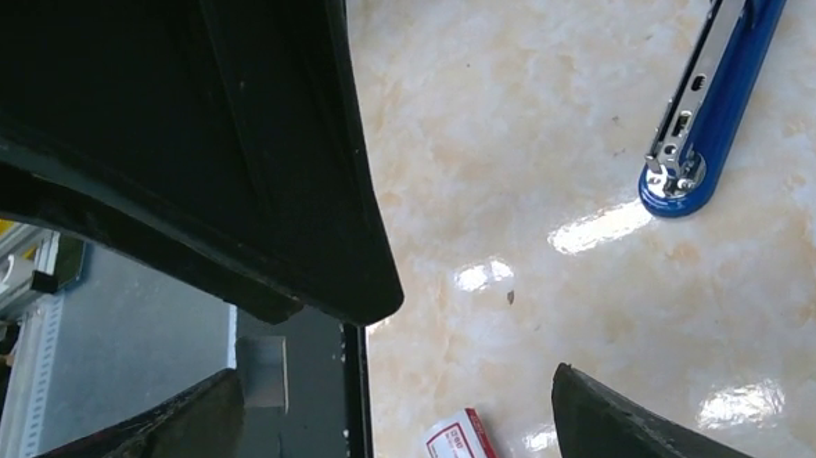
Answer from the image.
Prompt: Sideways distance, fingertips to the blue stapler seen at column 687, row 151, in centimetres? Tell me briefly.
Response: 13.8 centimeters to the right, approximately.

Prompt: 20 centimeters forward along the gripper axis — would that still leave it short of the blue stapler? (Y/N)
Response: N.

